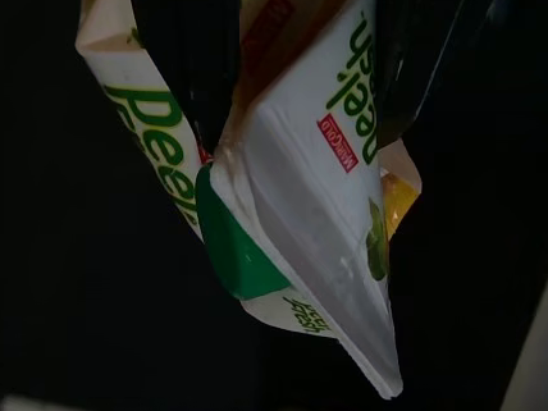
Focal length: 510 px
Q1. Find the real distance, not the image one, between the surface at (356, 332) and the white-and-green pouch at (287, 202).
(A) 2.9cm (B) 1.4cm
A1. (A)

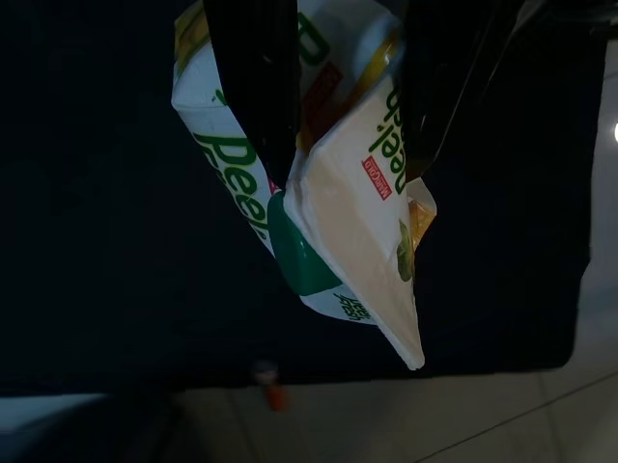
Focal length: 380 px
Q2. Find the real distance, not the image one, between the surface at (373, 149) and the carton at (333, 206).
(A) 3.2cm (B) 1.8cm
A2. (B)

